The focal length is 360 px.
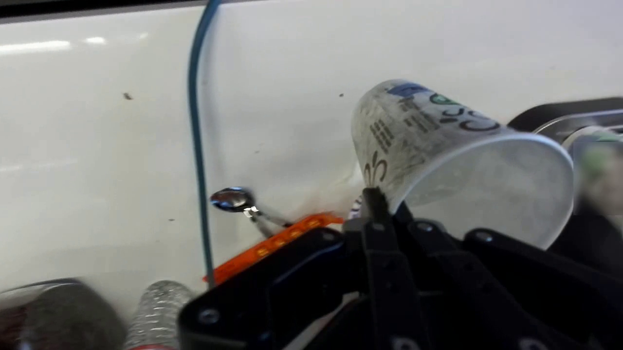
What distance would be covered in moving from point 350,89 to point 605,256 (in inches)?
13.66

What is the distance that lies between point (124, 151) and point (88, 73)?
0.086m

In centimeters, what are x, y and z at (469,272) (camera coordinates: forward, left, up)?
(9.5, -4.1, -2.6)

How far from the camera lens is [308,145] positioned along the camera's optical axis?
1.354ft

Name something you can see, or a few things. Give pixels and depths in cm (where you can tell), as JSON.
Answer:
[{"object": "orange strip", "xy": [272, 246]}, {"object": "cup", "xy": [419, 126], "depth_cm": 16.9}, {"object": "spoon", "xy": [232, 199], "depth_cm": 42.7}]

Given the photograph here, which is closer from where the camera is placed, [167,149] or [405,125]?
[405,125]

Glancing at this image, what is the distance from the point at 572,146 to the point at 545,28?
0.470 ft

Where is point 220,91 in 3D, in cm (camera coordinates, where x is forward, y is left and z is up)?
(36.5, 9.6, 8.8)

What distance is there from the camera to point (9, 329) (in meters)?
0.374

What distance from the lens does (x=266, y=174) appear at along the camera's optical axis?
42.5cm

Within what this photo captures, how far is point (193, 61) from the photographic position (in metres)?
0.346

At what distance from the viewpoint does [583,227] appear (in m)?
0.430

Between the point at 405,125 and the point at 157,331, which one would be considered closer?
the point at 405,125

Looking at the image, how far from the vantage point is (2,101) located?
0.347m

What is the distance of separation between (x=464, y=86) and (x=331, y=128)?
6.14 inches

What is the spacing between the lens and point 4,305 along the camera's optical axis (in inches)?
15.89

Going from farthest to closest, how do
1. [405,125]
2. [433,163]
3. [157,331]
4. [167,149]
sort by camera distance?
1. [157,331]
2. [167,149]
3. [405,125]
4. [433,163]

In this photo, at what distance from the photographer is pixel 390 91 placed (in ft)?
0.727
